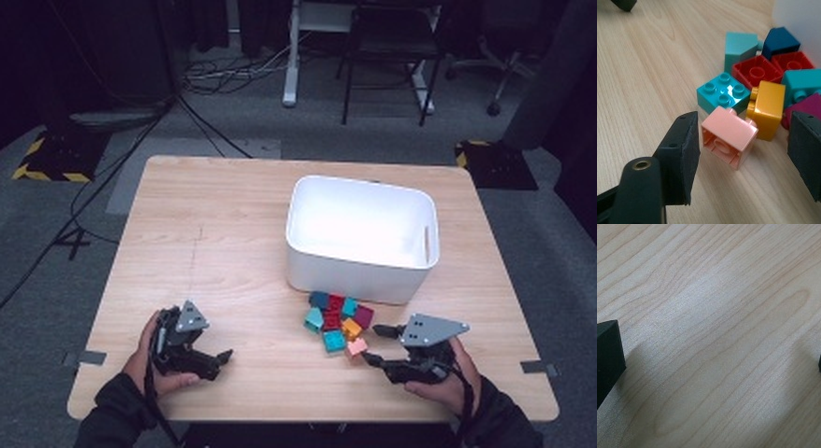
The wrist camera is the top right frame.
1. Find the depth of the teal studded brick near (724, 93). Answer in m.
0.154 meters.
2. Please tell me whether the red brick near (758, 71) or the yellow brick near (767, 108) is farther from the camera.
The red brick.
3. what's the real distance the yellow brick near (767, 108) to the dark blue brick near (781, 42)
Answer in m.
0.080 meters.
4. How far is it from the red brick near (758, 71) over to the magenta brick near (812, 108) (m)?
0.056 meters.
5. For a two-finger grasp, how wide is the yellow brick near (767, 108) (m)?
0.024 meters.
